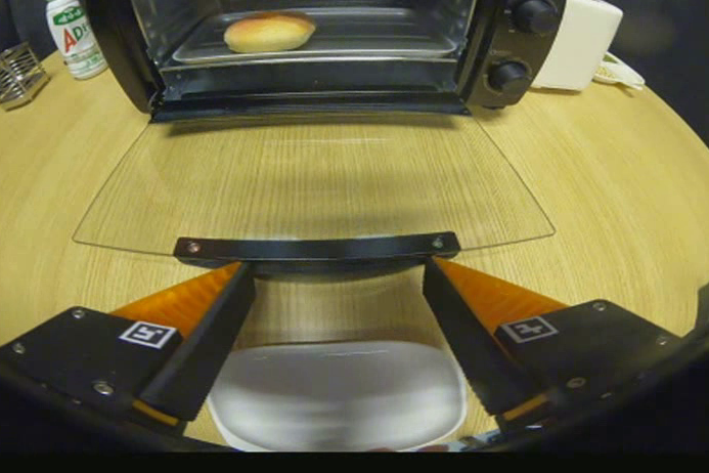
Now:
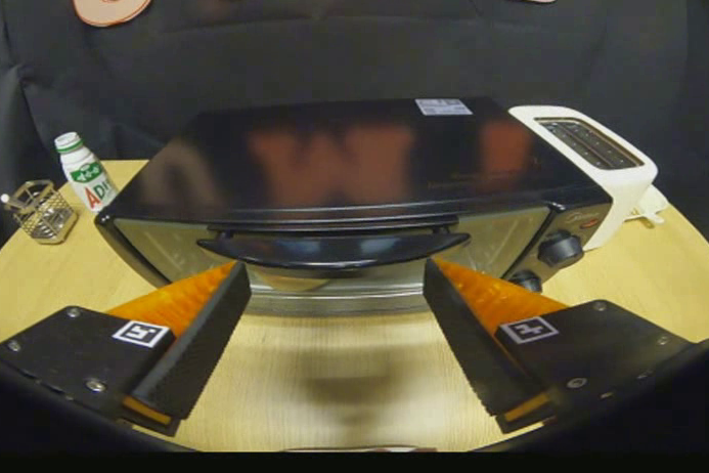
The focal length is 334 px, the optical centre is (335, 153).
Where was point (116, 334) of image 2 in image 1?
on the gripper
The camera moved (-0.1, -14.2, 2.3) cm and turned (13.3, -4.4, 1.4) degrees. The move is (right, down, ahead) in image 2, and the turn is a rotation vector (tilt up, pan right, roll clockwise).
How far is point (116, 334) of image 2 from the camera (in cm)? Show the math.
Match in image 1: it moves with the camera, so can't triangulate
Depth ≈ 6.7 cm
